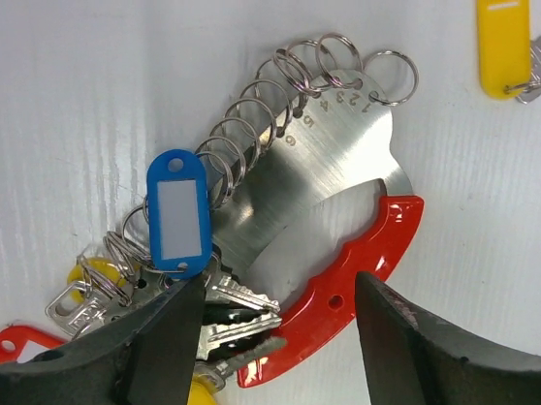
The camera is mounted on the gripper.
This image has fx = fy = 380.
Input: From the camera's view, would pushing the yellow tag at pixel (504,44) on its right side make it slide toward the blue tag at pixel (178,212)?
Output: yes
Input: If the yellow tag at pixel (504,44) were removed, would the number of items to the left of the gripper, from the camera's view, go down?
Output: no
